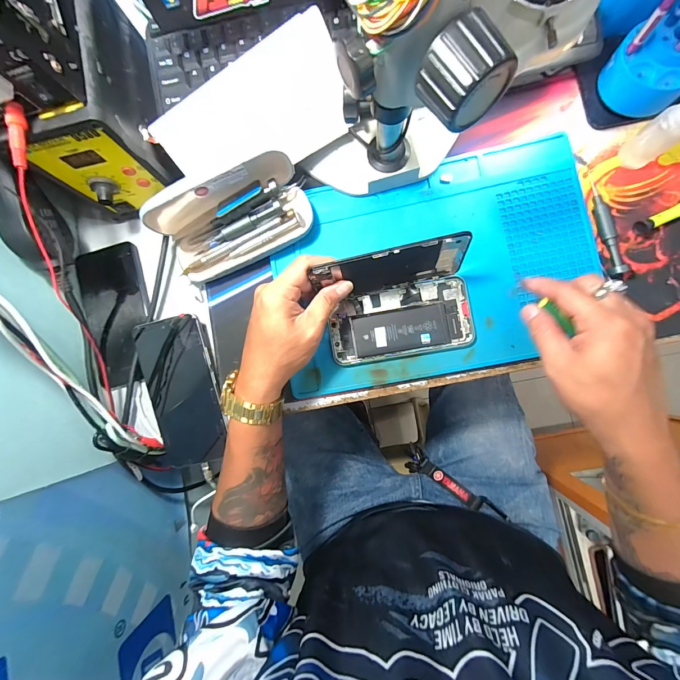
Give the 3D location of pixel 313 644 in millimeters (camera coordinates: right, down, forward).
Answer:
(-20, 231, 242)

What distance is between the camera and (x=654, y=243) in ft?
1.069

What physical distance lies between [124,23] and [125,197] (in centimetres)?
15.7

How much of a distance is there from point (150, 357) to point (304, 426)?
0.872 feet

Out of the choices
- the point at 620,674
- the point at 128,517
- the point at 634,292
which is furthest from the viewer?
the point at 128,517

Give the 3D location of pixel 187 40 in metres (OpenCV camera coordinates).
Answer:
(-0.155, -0.304, 0.325)

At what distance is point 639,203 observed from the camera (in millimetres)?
329

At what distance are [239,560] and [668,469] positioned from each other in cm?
36.1

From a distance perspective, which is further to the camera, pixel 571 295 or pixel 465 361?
pixel 465 361

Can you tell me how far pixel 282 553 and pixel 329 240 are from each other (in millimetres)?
337

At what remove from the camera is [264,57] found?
0.279 meters

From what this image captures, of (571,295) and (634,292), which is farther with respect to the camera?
(634,292)

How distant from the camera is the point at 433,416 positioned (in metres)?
0.544

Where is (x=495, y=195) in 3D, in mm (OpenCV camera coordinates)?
(168, -156, 345)

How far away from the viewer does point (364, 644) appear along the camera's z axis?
24.6cm

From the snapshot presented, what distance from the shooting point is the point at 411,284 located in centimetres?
33.7

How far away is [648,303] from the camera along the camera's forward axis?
32.5 cm

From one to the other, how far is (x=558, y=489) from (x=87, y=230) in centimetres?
92.1

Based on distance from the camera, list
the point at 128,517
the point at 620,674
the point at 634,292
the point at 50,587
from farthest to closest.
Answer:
1. the point at 128,517
2. the point at 634,292
3. the point at 50,587
4. the point at 620,674

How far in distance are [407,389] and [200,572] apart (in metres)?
0.270

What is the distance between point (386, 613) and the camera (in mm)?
275

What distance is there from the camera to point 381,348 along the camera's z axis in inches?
13.42

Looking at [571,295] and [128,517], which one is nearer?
[571,295]
